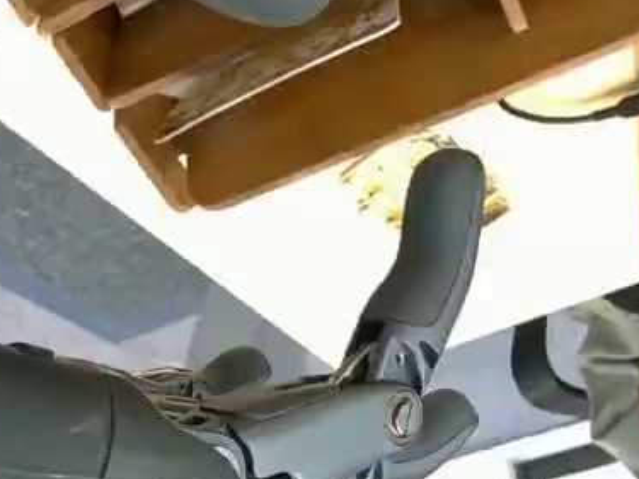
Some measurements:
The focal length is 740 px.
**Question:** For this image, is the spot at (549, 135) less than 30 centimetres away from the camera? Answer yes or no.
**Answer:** No

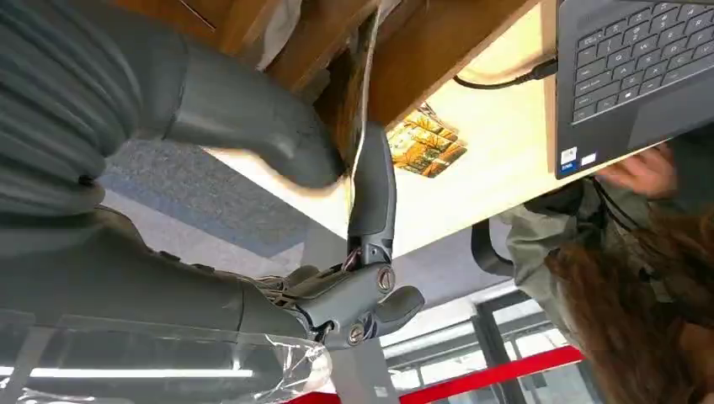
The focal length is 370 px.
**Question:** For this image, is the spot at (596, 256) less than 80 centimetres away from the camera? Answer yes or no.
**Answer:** Yes

